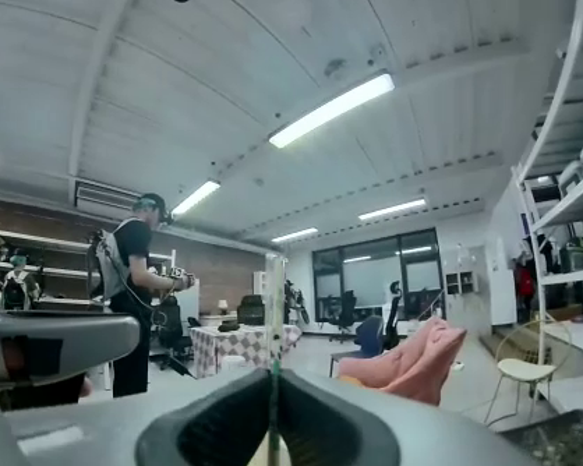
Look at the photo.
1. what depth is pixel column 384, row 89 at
about 1.426 metres
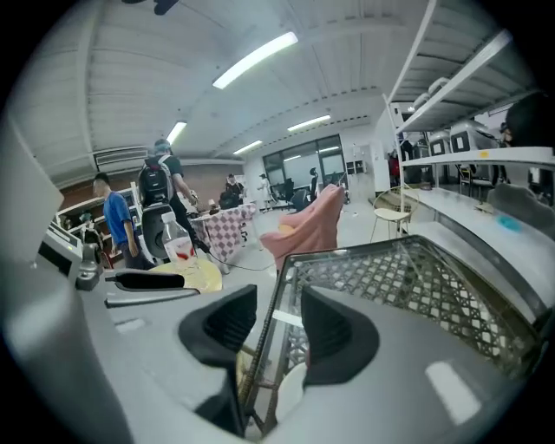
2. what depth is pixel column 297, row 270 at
about 0.441 metres
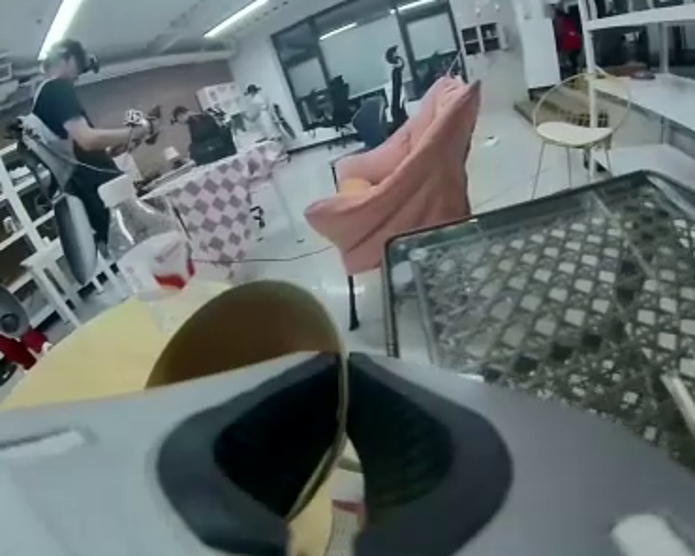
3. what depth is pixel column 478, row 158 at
about 2.407 metres
